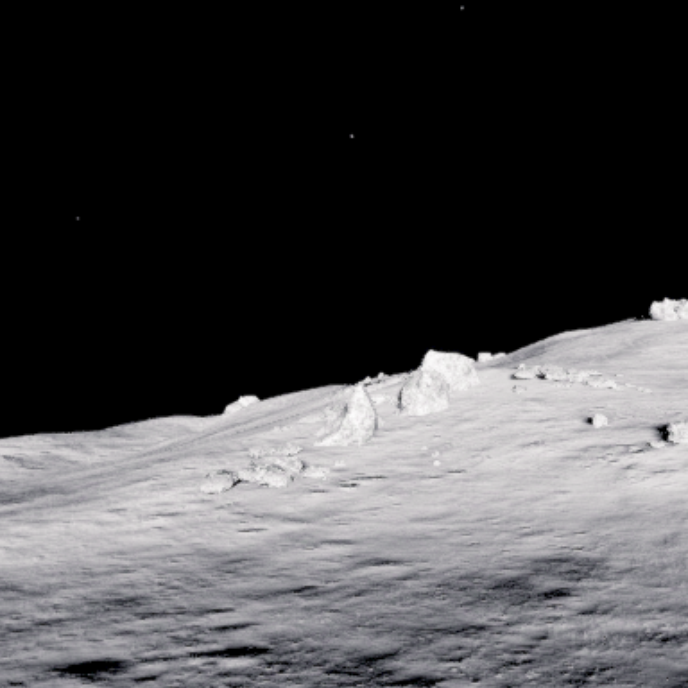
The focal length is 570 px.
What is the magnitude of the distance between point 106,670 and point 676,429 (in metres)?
20.1

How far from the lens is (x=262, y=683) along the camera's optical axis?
9.04 meters

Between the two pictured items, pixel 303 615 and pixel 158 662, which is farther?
pixel 303 615

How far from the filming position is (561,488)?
60.2ft

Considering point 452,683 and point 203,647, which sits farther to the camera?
point 203,647

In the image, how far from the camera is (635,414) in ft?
81.7

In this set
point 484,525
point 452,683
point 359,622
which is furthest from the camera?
point 484,525

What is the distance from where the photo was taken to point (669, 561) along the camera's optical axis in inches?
474

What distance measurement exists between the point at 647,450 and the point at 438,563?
1105 centimetres

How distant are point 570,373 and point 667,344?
2751cm

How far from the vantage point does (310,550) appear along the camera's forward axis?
15840 mm

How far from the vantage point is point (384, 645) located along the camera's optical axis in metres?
9.86

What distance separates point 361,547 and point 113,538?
7366mm

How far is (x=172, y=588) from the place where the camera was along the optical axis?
552 inches

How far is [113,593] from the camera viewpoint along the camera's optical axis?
45.9 feet

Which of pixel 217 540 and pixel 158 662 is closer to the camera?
pixel 158 662

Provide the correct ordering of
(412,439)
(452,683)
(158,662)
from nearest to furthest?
(452,683) < (158,662) < (412,439)

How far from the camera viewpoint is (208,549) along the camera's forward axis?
16.7 meters

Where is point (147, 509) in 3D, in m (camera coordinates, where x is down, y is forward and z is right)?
(5.27, 21.09, -6.20)

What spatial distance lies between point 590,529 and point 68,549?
13947 mm

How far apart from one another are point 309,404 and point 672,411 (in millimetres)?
49156

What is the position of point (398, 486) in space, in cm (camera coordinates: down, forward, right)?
(486, 2092, 211)

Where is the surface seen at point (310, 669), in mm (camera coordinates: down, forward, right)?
(4654, 9322, -358)
